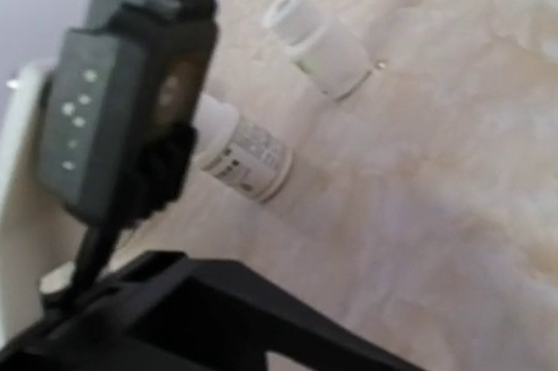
Question: will need to grip the white bottle at <332, 57>, how wide is it
Answer: For the white bottle at <332, 57>, the width is 2.8cm.

Question: Tell me how long the white bottle at <332, 57> is, end to end.
Answer: The longest visible dimension of the white bottle at <332, 57> is 5.5cm.

